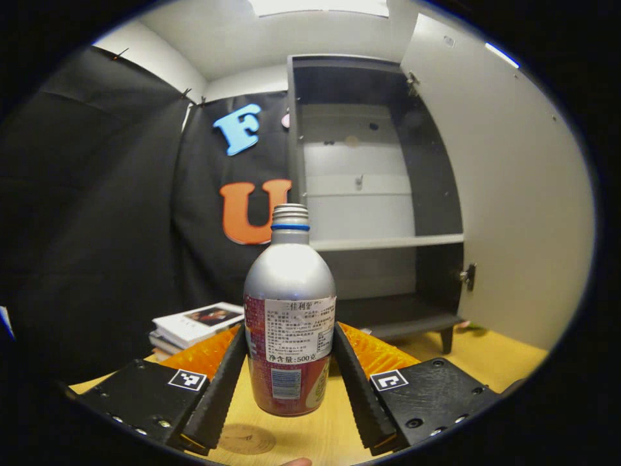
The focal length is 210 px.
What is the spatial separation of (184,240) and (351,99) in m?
0.907

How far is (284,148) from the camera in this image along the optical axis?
861 mm

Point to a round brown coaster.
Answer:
(246, 439)

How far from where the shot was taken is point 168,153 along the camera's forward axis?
2.403 ft

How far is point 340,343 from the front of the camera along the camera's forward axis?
0.368ft

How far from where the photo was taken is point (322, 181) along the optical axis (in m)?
0.618

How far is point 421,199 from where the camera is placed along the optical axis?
21.48 inches

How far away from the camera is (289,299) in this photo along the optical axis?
10.3 cm

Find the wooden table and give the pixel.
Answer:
(498, 352)

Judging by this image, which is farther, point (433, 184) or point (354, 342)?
point (433, 184)

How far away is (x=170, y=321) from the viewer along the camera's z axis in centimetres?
37.0

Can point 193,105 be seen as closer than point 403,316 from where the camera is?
No

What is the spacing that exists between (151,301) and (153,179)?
0.578 m

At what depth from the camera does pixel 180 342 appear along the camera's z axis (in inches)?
12.22

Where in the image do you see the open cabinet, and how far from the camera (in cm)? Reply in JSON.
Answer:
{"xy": [375, 194], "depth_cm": 60.8}

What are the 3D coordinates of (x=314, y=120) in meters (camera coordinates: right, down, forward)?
(0.020, -0.452, 0.638)

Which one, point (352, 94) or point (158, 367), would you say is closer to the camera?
point (158, 367)

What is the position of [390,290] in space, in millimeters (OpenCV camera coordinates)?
(238, 192, 558)

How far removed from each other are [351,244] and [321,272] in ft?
0.719

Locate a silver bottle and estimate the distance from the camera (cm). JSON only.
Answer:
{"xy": [288, 303], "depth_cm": 10.3}

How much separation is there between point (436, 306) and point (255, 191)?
76.6 centimetres
